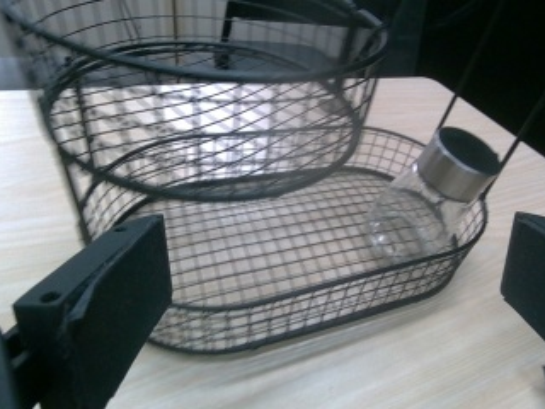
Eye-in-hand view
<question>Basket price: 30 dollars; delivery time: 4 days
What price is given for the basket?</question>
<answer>The basket's price is given as 30 dollars.</answer>
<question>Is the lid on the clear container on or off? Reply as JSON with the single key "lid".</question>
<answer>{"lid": "on"}</answer>
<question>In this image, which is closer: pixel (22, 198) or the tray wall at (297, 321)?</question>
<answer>the tray wall at (297, 321)</answer>
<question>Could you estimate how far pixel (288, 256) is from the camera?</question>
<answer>30.6 cm</answer>
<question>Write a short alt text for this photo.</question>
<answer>A two-tier black wire basket on a pale wooden table, with a clear lidded jar leaning in its lower tier.</answer>
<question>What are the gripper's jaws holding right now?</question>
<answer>The gripper's jaws are open and holding nothing.</answer>
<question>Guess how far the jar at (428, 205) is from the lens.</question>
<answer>25.6 cm</answer>
